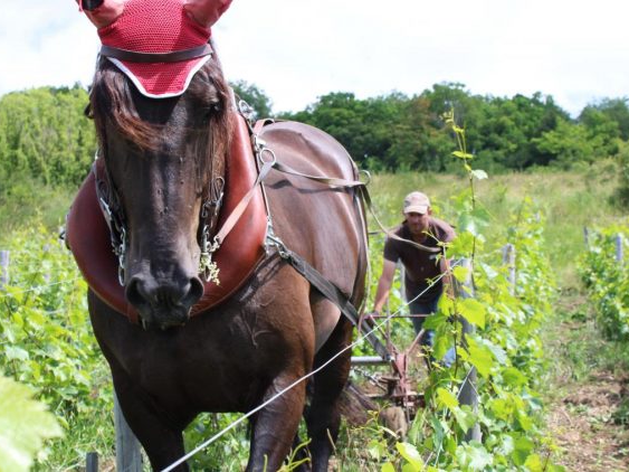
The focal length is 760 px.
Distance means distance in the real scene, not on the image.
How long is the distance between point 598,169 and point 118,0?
37.0 meters

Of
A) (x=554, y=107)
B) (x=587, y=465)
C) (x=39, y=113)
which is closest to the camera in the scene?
(x=587, y=465)

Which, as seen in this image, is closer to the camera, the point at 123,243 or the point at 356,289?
the point at 123,243

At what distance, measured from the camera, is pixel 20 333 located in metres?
5.27

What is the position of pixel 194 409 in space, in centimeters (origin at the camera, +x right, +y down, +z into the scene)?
(-42, 61, 268)

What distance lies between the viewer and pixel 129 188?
2107 millimetres

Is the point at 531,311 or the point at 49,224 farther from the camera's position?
the point at 49,224

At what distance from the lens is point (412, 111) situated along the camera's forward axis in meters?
42.6

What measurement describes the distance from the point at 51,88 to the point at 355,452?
73.2 metres

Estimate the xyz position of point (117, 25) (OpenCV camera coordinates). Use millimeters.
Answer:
(-581, -623, 2281)

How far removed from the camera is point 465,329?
10.5ft

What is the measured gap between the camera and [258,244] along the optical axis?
250 centimetres

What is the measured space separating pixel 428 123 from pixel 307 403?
37.5 meters

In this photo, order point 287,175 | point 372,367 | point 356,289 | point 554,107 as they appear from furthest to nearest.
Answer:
point 554,107
point 372,367
point 356,289
point 287,175

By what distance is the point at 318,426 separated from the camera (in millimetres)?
4040

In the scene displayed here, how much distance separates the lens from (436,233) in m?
6.19

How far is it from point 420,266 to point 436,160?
3359 centimetres

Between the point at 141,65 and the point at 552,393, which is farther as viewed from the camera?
the point at 552,393

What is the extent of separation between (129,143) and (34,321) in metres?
3.58

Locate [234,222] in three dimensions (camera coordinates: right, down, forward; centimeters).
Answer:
(-26, -4, 246)

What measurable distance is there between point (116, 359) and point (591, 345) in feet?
24.6

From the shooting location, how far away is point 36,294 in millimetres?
6961

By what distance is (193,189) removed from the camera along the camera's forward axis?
216 centimetres
